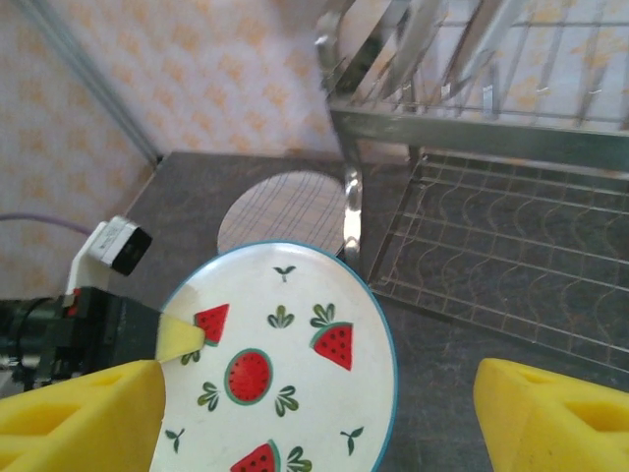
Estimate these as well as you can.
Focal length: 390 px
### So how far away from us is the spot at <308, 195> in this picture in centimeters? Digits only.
73.5

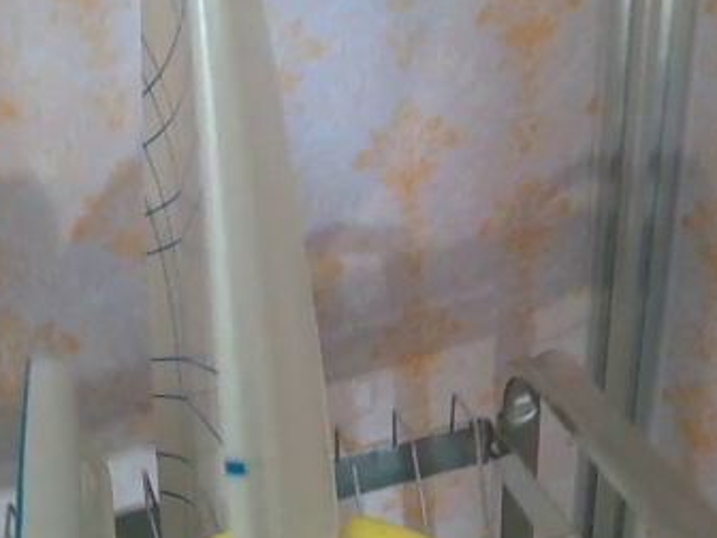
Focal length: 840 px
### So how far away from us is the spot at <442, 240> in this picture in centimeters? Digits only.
47.1

